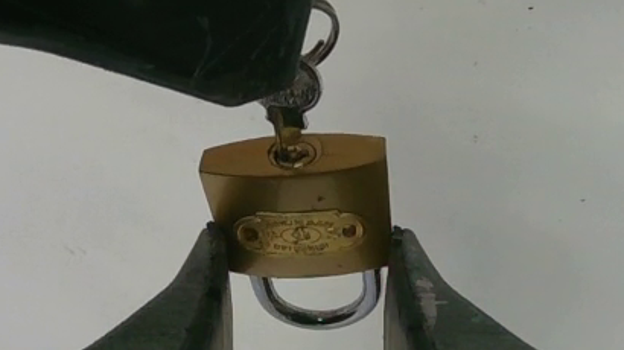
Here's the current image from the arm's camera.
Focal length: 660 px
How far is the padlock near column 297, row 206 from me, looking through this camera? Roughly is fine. About 0.13m.
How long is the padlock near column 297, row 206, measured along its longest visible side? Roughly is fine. About 0.04m.
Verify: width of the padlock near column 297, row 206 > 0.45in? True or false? True.
